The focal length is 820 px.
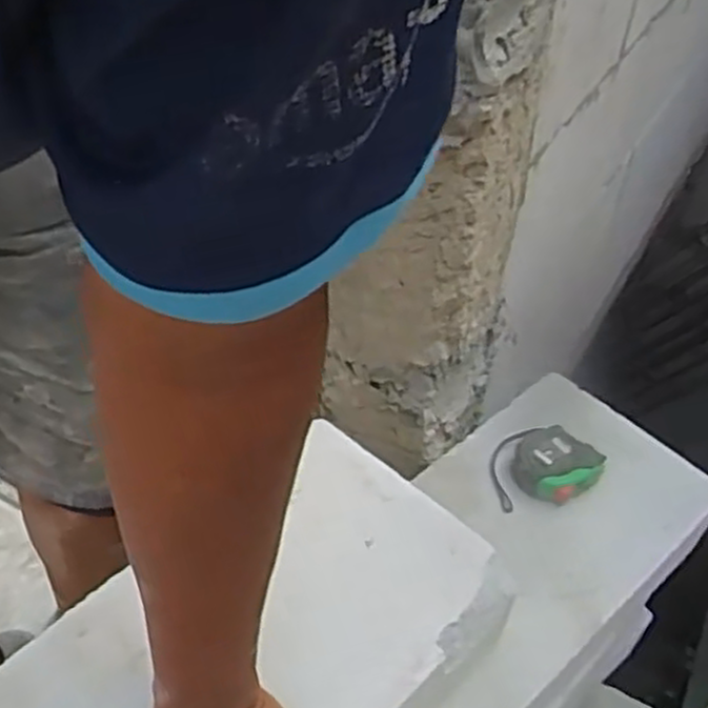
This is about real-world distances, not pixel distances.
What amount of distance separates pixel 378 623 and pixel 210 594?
7.83 inches

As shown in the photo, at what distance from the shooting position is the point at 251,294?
0.796 feet

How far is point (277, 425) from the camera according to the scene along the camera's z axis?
0.986ft

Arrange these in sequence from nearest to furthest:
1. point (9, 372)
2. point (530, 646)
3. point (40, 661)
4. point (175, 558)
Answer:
point (175, 558), point (40, 661), point (9, 372), point (530, 646)

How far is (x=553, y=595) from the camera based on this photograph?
2.151ft

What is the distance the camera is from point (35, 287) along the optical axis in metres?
0.526

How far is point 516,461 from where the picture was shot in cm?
73.3

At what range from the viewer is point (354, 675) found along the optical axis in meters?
0.513

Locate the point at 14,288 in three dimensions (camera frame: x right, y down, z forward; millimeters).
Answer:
(-217, -41, 525)

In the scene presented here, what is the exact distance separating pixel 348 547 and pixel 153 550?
255mm

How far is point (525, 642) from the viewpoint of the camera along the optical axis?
618mm

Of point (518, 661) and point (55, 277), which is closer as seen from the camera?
point (55, 277)

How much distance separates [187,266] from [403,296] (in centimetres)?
41.5

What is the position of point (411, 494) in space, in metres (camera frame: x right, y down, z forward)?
(0.042, 0.104, 0.596)

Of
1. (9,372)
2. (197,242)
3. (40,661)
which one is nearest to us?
(197,242)

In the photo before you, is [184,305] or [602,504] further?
[602,504]

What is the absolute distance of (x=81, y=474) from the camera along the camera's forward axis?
610 mm

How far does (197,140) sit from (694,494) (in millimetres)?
678

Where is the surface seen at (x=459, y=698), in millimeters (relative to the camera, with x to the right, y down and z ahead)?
(78, 255, 592)

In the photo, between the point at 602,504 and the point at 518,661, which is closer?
the point at 518,661

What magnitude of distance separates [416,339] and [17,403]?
303 mm

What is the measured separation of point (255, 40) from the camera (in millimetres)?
175

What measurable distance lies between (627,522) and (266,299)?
582mm
